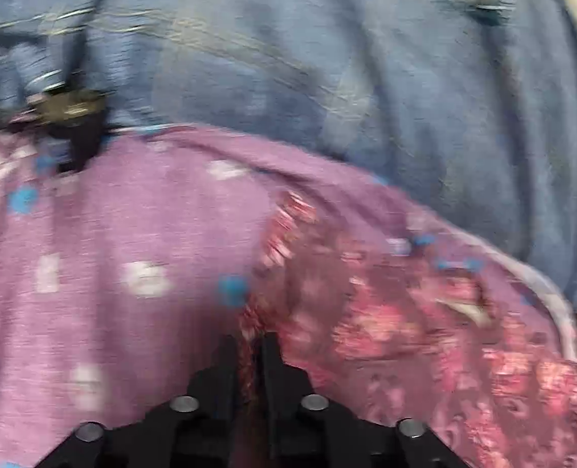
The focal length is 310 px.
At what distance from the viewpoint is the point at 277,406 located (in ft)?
0.255

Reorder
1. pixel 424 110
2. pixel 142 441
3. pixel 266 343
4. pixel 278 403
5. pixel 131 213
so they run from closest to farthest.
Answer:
1. pixel 142 441
2. pixel 278 403
3. pixel 266 343
4. pixel 131 213
5. pixel 424 110

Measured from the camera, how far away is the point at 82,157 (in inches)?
6.27

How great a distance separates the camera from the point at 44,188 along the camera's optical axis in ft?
0.466

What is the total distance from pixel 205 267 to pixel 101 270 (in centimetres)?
4.9

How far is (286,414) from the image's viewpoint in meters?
0.075

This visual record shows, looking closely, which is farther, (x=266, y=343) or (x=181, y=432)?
(x=266, y=343)

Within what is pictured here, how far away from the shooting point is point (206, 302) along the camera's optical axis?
0.427 ft

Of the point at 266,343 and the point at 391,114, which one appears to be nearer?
the point at 266,343

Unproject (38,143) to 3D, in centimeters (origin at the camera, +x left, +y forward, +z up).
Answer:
(16.3, 15.5, 6.6)

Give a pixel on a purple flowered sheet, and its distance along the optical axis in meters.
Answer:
(64,296), 0.111 meters

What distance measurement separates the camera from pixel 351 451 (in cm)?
5.8

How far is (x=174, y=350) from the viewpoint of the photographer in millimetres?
111

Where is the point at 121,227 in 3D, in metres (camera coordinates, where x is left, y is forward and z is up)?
(0.082, 0.141, 0.004)

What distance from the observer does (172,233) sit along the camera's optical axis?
14.6 cm

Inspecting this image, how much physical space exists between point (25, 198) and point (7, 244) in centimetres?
3.5

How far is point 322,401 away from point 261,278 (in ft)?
0.255

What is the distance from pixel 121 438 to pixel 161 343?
0.055 m

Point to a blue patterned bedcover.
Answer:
[294,41]
